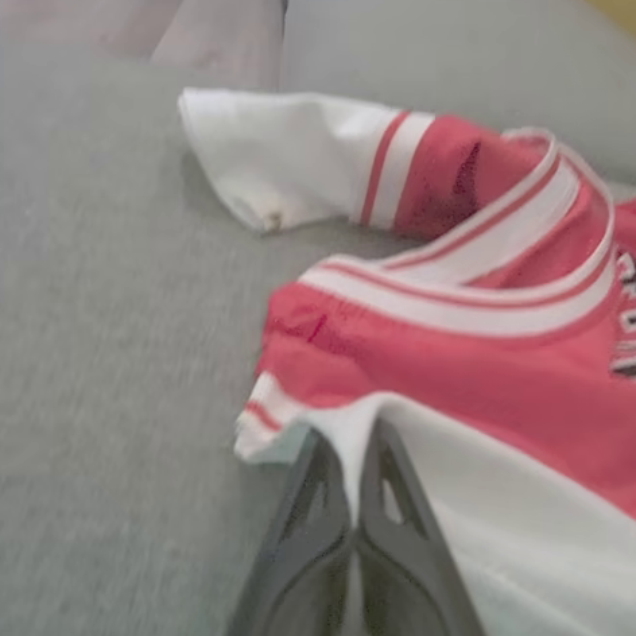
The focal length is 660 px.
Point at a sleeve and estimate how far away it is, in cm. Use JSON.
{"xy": [310, 156], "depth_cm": 24.0}
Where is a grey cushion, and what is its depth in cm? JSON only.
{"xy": [430, 24], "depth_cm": 69.3}
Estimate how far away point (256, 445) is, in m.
0.17
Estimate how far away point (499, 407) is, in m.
0.19
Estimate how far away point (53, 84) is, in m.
0.30
